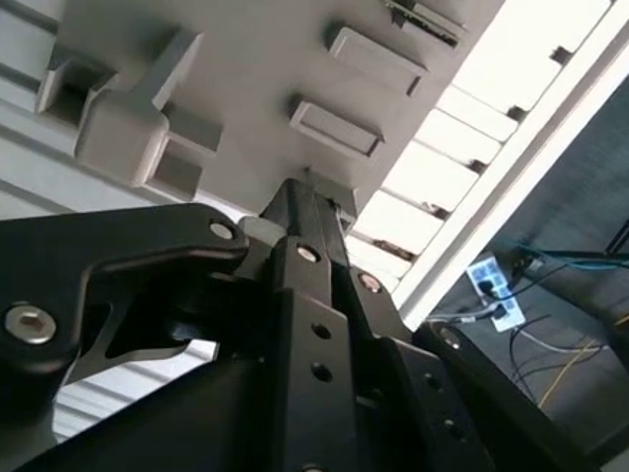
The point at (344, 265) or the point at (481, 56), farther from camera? point at (481, 56)
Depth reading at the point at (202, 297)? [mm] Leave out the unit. 110
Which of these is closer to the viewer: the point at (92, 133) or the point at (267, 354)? point at (267, 354)
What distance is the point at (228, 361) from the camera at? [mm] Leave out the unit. 90
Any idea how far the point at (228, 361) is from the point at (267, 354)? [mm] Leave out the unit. 6
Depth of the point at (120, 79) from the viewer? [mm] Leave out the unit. 334
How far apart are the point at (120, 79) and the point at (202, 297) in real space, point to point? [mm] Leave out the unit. 265
